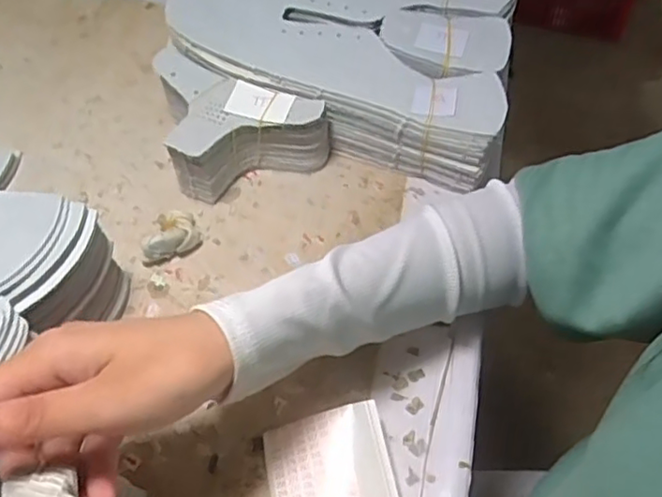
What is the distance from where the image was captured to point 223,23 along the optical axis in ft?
1.650

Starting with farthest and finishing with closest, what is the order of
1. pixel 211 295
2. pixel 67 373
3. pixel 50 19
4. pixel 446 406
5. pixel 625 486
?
pixel 50 19, pixel 211 295, pixel 446 406, pixel 67 373, pixel 625 486

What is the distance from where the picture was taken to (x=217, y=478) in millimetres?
352

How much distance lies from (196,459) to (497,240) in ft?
0.698

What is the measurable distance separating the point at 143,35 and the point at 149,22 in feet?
0.048

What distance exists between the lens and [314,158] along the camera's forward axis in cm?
47.3

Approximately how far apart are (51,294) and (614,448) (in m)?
0.286

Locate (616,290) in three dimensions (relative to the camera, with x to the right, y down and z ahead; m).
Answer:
(0.143, 0.021, 0.304)

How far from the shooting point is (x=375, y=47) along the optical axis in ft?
1.613

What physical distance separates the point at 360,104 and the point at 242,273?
14.4 centimetres

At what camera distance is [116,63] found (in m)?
0.565

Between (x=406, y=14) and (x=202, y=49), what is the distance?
16.1 centimetres

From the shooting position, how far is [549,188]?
347mm

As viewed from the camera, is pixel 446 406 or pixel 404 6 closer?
pixel 446 406

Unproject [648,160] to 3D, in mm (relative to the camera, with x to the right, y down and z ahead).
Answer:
(154, -42, 297)

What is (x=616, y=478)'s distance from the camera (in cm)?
22.8

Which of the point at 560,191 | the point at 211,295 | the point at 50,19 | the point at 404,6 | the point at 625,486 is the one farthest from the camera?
the point at 50,19

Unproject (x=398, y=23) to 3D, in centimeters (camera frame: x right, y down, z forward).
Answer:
(5.4, -17.4, 49.9)

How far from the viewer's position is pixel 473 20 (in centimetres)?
50.1

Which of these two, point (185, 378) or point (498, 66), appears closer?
point (185, 378)

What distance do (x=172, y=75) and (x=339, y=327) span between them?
9.93 inches

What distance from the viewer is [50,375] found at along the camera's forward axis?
0.262 metres

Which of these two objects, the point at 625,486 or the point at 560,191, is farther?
the point at 560,191
